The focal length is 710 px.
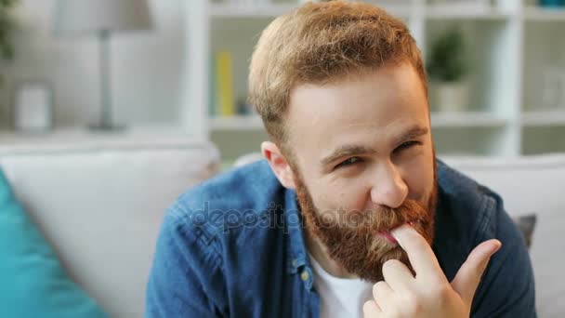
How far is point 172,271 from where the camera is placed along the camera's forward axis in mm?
1147

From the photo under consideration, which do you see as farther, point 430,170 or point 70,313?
point 70,313

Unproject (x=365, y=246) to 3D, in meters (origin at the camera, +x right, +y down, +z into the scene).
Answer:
(0.12, 0.13, 1.03)

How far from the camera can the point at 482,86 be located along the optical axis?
3.68 meters

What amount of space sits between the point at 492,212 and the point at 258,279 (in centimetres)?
41

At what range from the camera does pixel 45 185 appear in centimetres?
144

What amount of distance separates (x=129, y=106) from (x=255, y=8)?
0.80 metres

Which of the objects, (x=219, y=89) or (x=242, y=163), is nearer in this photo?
(x=242, y=163)

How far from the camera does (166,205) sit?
149 cm

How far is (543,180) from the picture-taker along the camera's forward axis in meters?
1.48

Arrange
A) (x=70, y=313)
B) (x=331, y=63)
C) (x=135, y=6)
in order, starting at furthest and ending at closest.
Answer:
(x=135, y=6) → (x=70, y=313) → (x=331, y=63)

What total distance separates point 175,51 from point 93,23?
0.56m

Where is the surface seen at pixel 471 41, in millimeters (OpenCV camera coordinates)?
(987, -613, 3686)

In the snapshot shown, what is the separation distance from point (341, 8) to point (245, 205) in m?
0.37

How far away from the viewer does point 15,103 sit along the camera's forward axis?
313 centimetres

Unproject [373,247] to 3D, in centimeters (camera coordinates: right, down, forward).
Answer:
(13, 13, 102)

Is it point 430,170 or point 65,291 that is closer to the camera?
point 430,170

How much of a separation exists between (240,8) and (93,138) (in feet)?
2.75

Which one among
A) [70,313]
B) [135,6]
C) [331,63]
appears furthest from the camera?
[135,6]

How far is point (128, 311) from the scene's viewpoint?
1453 mm

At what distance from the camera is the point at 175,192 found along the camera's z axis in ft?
4.92

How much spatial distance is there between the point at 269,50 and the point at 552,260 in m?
0.78

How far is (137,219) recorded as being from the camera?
1462 millimetres
